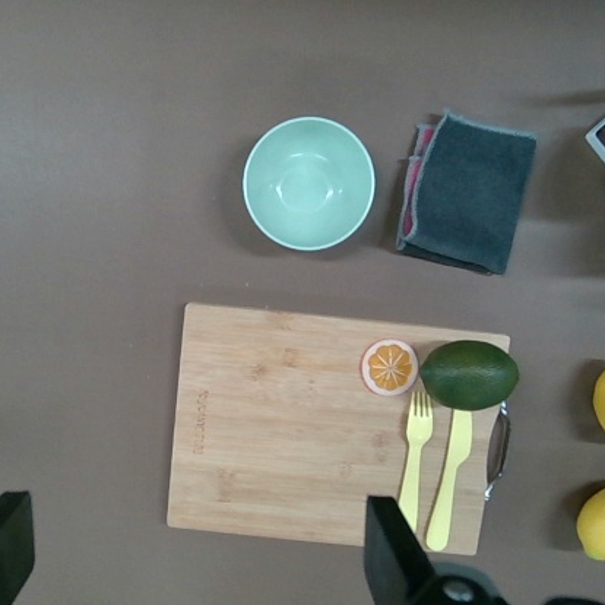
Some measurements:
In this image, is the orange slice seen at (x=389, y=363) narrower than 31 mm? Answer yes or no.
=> no
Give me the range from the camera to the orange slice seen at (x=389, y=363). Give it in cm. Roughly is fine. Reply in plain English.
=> Relative to the camera, the orange slice seen at (x=389, y=363) sits at a depth of 57 cm.
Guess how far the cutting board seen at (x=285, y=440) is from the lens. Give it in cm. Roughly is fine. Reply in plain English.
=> The range from the camera to the cutting board seen at (x=285, y=440) is 59 cm.
